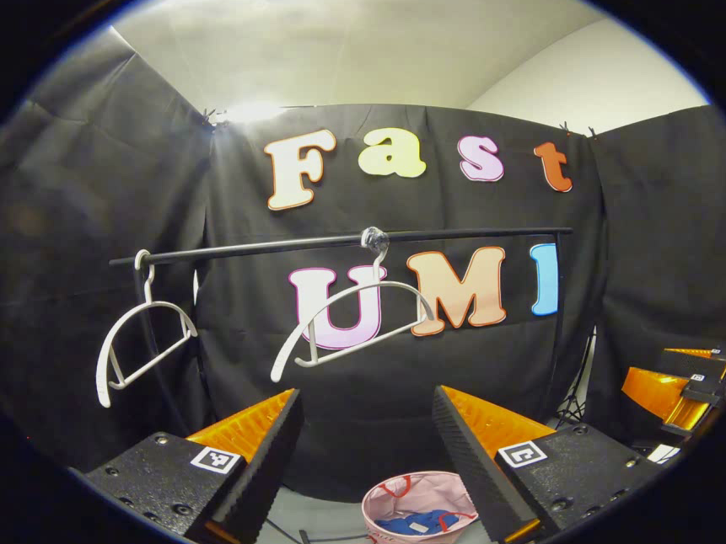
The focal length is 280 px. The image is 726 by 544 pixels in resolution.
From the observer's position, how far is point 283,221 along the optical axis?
86.7 cm

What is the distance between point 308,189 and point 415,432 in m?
1.046

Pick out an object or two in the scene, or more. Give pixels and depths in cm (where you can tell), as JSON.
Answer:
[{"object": "black rail", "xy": [338, 240], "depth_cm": 38.5}, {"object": "pink laundry hamper", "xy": [390, 494]}]

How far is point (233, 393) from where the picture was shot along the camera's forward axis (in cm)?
74.8

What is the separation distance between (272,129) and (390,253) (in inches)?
28.67

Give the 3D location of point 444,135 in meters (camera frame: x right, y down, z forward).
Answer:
(0.312, -0.597, 0.878)

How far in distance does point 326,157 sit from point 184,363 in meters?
0.929

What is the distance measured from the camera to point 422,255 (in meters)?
0.828

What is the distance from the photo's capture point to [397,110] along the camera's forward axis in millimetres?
884

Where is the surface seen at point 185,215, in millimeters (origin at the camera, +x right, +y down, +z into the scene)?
(-569, -207, 710)

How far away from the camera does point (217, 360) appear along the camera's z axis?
0.757m

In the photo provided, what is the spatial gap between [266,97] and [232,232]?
30.65 inches

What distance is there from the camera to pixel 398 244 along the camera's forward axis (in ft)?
2.779

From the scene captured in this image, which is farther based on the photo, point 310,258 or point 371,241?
point 310,258

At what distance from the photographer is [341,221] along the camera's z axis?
0.866 meters

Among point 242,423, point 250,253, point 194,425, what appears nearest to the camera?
point 242,423

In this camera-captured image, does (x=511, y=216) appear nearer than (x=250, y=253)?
No

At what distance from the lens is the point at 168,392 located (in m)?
0.568
